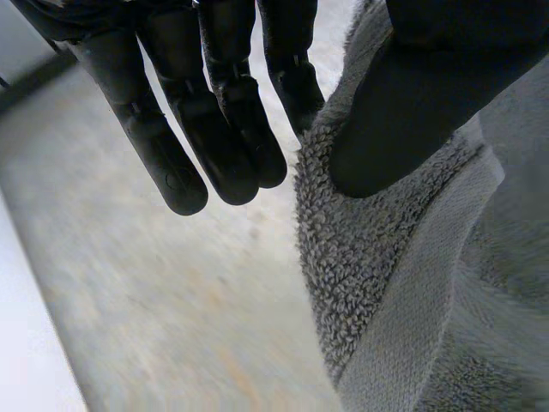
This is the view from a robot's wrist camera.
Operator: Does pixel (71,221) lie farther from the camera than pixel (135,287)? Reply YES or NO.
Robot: YES.
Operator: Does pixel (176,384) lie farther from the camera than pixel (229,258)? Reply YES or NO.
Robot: NO.
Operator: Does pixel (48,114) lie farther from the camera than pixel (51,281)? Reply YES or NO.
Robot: YES.
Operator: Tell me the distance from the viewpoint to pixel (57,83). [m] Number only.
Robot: 1.111
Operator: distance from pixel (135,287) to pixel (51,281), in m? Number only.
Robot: 0.207
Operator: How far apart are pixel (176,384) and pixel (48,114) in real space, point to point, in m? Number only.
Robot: 0.927
